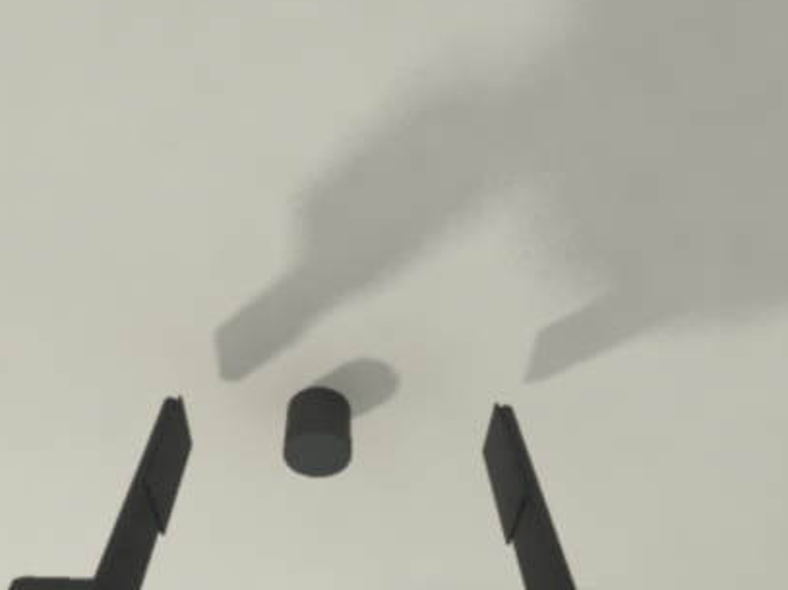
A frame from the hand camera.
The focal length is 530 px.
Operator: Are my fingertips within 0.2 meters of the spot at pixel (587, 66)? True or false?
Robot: true
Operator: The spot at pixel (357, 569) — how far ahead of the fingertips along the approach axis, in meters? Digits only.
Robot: 0.014
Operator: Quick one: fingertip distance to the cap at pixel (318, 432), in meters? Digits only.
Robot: 0.005
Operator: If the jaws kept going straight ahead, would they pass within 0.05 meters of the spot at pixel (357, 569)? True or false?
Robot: false
